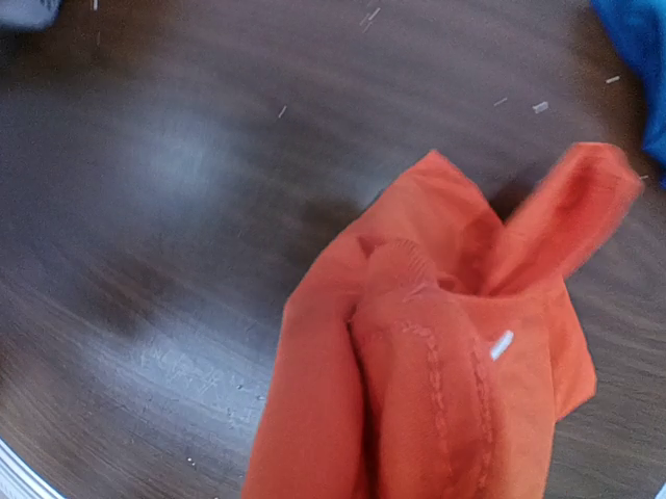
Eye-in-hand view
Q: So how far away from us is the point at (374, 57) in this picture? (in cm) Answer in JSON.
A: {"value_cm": 21.4}
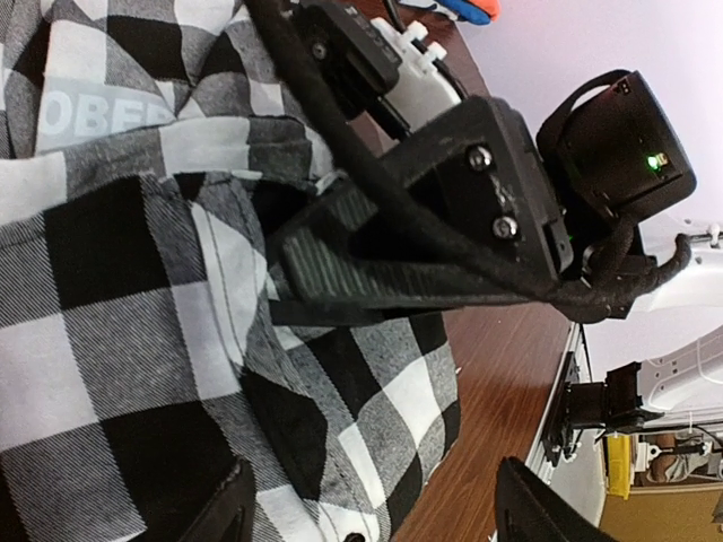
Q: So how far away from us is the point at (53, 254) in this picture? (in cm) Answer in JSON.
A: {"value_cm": 9.4}
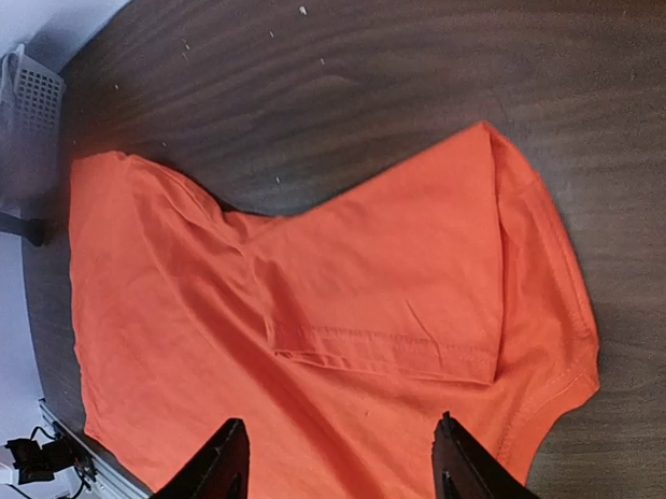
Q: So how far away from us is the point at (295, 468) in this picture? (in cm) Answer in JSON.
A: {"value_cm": 26.5}
